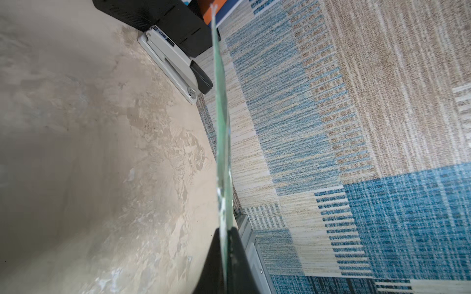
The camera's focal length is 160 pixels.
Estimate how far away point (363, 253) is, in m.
0.359
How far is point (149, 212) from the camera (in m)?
0.211
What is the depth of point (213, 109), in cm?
44.4
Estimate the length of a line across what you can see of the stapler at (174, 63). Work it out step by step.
True size ≈ 5.2 cm
Edges: (164, 72), (185, 54)
Size in the image = √((185 - 164)² + (72 - 54)²) = 28 px
